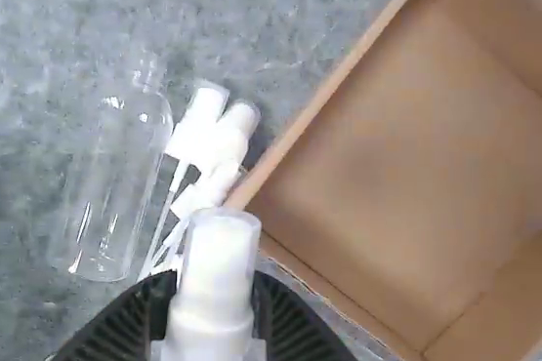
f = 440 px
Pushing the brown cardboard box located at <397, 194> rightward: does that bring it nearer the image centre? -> no
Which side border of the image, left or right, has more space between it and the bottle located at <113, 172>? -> right
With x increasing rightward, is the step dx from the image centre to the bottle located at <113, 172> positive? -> no
